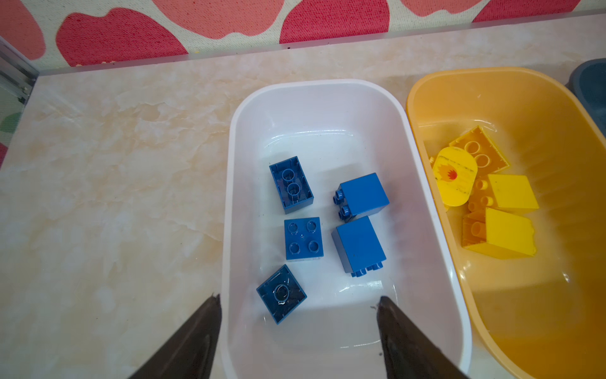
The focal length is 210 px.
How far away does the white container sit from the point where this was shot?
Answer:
I'd estimate 10.0 inches.
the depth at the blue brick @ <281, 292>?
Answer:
It's roughly 7.3 inches from the lens.
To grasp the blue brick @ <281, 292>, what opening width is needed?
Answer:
1.3 inches wide.
